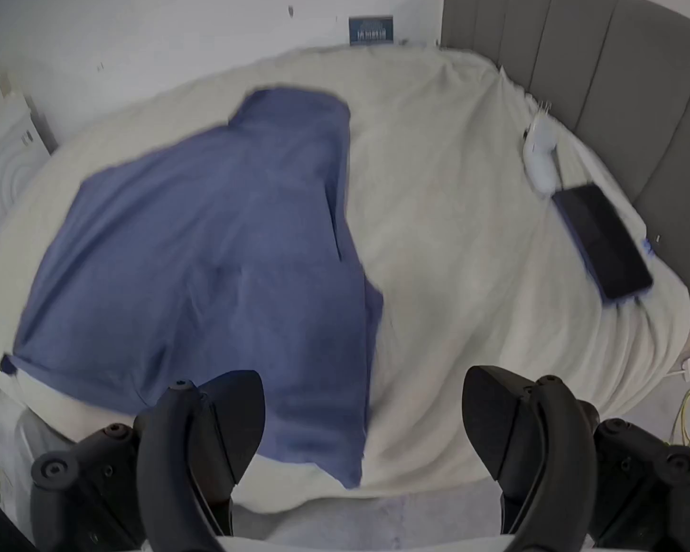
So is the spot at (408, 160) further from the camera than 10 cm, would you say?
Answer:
yes
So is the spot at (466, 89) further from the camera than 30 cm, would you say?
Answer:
yes
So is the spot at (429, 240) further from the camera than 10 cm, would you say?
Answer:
yes
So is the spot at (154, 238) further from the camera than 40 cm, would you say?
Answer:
no
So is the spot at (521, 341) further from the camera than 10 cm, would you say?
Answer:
yes
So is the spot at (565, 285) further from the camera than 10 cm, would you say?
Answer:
yes
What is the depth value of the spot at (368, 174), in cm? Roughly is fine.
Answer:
31 cm
